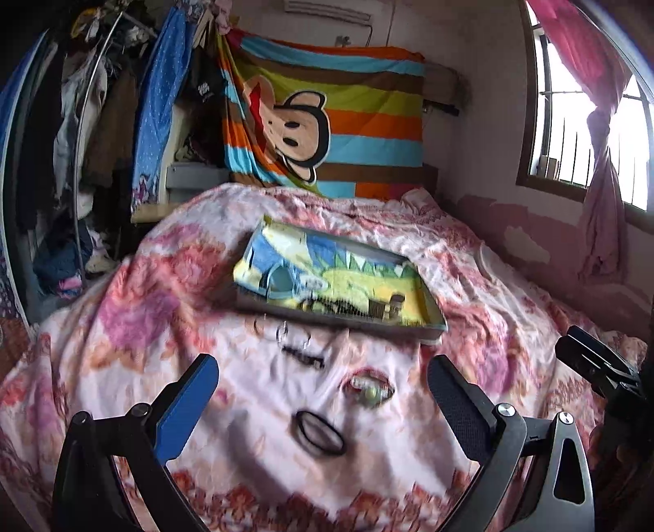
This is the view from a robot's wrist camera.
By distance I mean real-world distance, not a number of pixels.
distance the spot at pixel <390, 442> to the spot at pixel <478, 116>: 213 centimeters.
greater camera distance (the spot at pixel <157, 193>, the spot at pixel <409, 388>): The spot at pixel <157, 193>.
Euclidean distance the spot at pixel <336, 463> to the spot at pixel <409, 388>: 18 centimeters.
